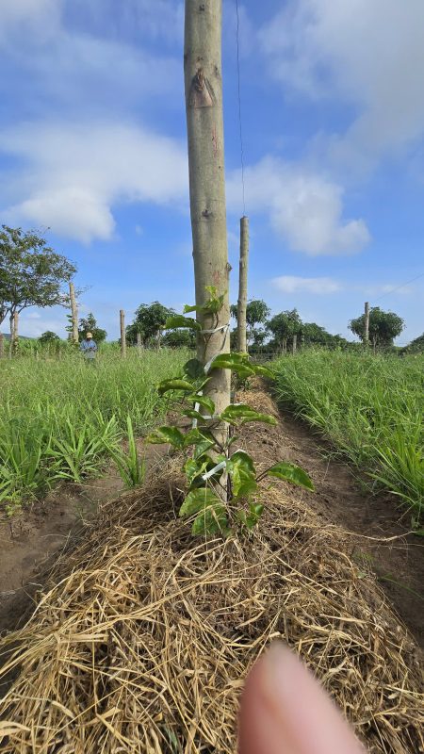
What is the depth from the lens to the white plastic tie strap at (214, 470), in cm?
138.9
